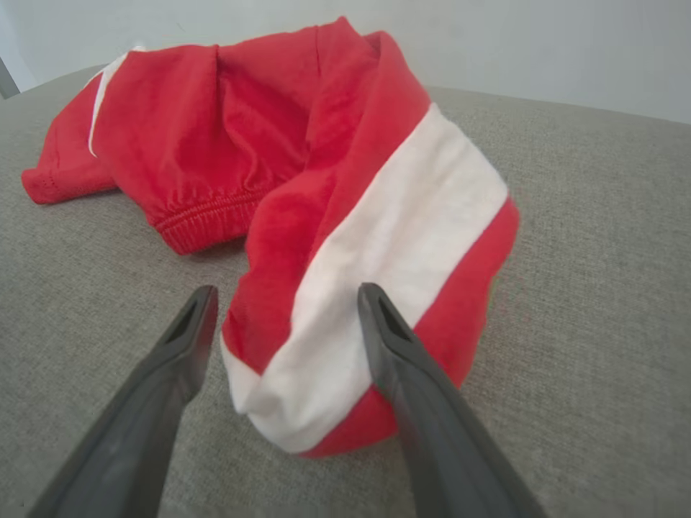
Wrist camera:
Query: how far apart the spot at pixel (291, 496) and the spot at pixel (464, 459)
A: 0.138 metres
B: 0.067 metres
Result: B: 0.067 metres
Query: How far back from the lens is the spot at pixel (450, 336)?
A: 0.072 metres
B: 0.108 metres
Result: B: 0.108 metres
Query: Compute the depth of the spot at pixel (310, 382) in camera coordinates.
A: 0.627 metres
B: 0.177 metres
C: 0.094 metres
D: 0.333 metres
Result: C: 0.094 metres
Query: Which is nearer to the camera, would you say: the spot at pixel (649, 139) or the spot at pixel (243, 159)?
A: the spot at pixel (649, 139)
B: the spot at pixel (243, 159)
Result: B: the spot at pixel (243, 159)
